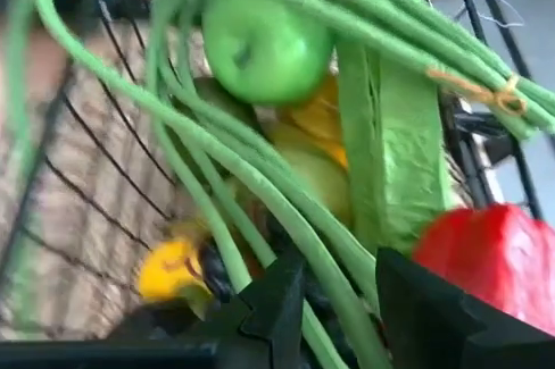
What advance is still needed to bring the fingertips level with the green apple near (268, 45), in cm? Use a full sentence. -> The along-axis distance from the fingertips to the green apple near (268, 45) works out to 11.3 cm.
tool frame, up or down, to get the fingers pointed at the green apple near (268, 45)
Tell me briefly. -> The gripper should go up.
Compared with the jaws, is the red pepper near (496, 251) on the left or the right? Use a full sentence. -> The red pepper near (496, 251) is positioned to the gripper's right.
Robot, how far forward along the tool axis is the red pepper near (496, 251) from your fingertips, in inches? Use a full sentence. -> Depth-wise, along the approach, the red pepper near (496, 251) lies in front of the fingers by 1.1 in.
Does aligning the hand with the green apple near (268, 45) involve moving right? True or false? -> False.
